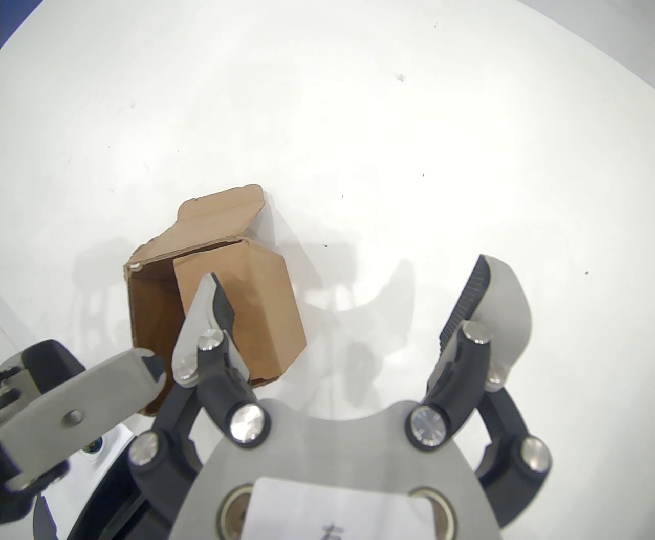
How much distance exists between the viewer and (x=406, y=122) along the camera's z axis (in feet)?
0.752

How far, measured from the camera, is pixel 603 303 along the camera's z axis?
0.665ft

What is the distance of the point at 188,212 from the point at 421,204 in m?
0.207

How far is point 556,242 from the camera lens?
0.211 meters

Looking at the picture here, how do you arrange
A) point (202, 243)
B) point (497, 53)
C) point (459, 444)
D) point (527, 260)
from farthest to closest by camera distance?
point (497, 53), point (527, 260), point (459, 444), point (202, 243)

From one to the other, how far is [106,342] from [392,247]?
0.272m

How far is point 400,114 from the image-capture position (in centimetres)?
23.0

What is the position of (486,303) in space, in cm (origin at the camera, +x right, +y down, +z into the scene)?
(5.0, 1.4, 8.0)

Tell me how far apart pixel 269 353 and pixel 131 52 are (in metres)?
0.366

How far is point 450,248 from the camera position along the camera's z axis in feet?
0.697

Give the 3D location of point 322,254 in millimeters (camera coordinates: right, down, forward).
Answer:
(-9, -4, 214)

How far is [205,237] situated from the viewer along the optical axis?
147 millimetres

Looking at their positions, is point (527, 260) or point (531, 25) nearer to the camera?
point (527, 260)

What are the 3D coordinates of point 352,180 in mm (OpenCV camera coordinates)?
(18, -72, 223)

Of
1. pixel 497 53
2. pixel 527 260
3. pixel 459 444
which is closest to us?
pixel 459 444

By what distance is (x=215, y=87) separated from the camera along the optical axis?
0.239 m

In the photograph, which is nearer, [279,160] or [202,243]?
[202,243]

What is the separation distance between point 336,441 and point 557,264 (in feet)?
0.829

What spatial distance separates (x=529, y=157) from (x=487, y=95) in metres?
0.073

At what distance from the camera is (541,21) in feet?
0.789

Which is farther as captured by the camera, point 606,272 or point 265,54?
point 265,54

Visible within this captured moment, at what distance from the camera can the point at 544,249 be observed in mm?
210

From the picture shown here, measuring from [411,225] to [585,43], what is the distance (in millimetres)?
295
